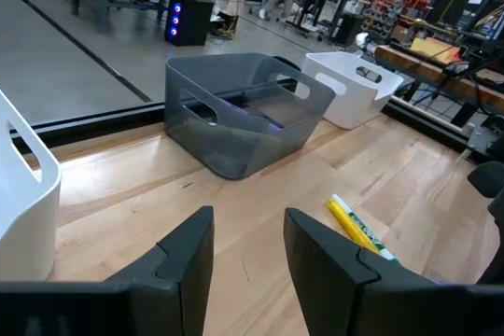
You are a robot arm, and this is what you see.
Operator: Pushing the yellow highlighter at pixel 335,210 from its right side in the image, would it travel toward the edge or the middle of the photo?
Robot: the middle
Operator: Turned upside down, would this picture show the yellow-green marker at pixel 371,236 on the gripper's left?
Robot: yes
